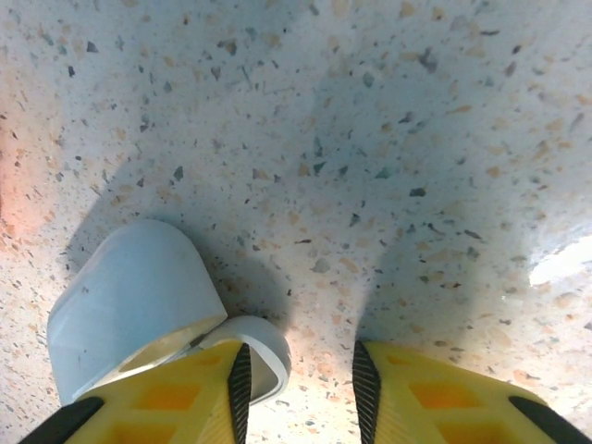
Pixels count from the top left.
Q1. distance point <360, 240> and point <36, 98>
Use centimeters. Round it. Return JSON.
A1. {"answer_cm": 8}

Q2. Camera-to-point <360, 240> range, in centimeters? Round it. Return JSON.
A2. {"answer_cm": 8}

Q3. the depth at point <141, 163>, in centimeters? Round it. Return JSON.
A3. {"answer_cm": 9}

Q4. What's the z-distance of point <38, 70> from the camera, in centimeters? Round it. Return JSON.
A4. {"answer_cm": 8}

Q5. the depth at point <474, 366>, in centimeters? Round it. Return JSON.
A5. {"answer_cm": 8}

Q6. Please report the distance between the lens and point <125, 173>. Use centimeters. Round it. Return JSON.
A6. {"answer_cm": 9}

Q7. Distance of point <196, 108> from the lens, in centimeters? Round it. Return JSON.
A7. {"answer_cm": 8}

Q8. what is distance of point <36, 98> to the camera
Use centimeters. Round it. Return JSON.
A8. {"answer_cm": 9}

